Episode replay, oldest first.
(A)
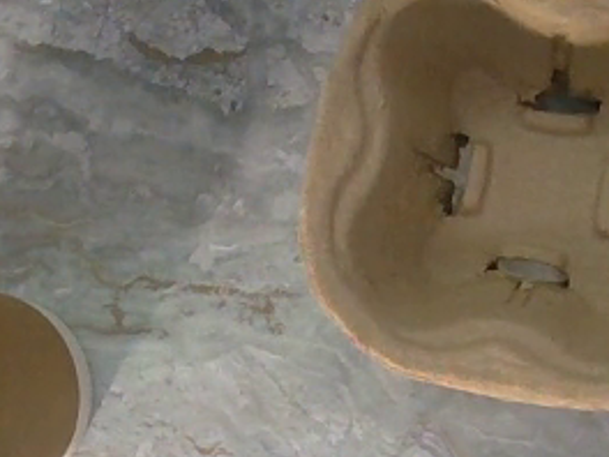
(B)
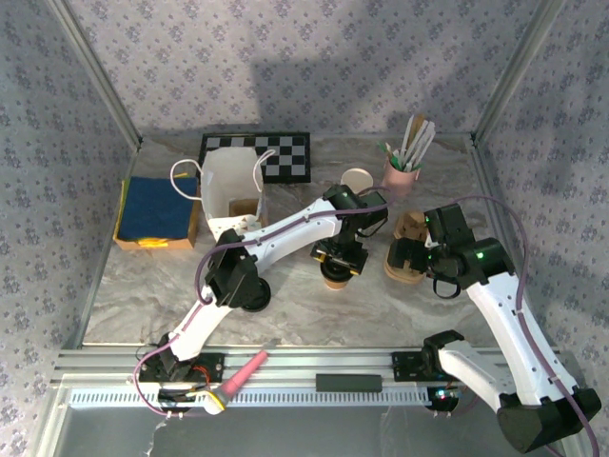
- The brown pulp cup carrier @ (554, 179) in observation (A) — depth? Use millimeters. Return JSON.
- {"estimate_mm": 240}
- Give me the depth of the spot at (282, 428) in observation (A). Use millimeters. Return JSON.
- {"estimate_mm": 279}
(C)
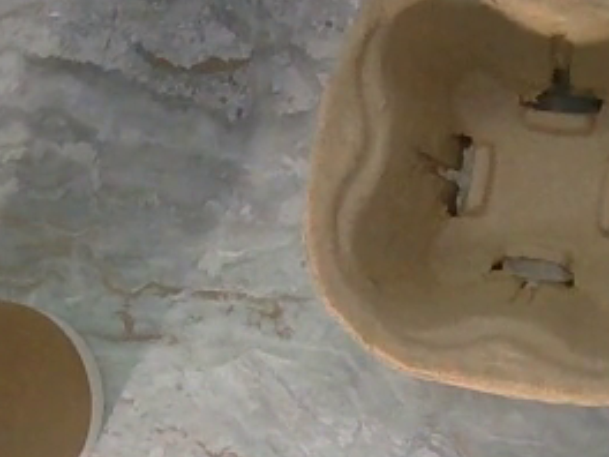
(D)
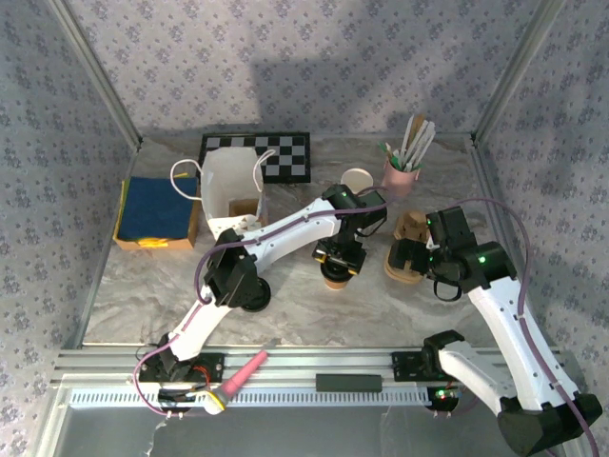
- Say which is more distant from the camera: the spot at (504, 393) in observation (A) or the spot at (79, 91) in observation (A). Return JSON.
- {"estimate": "spot at (79, 91) in observation (A)"}
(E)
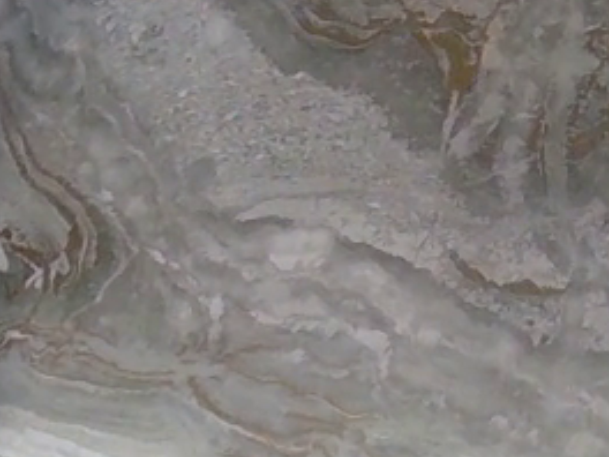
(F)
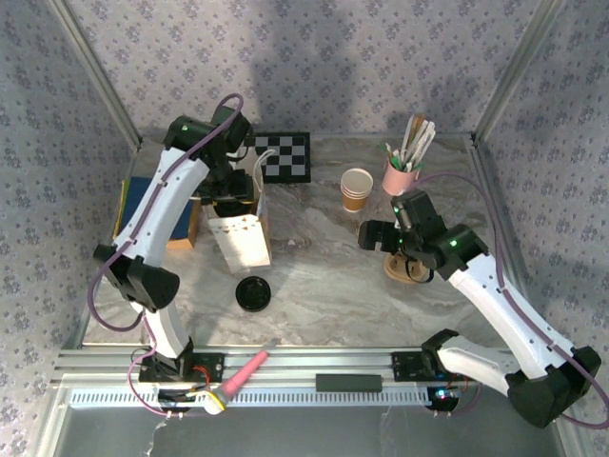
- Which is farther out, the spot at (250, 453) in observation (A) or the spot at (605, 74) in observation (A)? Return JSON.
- {"estimate": "spot at (250, 453) in observation (A)"}
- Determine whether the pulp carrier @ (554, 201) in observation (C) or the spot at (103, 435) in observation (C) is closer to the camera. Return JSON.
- {"estimate": "pulp carrier @ (554, 201) in observation (C)"}
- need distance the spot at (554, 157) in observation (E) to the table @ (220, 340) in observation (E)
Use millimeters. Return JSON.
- {"estimate_mm": 133}
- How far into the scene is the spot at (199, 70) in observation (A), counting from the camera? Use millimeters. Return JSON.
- {"estimate_mm": 293}
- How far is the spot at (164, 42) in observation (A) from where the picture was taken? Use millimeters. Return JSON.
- {"estimate_mm": 297}
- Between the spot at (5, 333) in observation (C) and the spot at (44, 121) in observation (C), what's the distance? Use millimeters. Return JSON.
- {"estimate_mm": 86}
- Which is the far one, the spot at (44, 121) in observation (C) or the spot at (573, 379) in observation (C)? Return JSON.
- {"estimate": "spot at (44, 121) in observation (C)"}
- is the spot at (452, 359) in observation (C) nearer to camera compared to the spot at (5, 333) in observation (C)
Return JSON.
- {"estimate": true}
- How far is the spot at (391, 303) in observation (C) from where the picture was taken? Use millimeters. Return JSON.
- {"estimate_mm": 219}
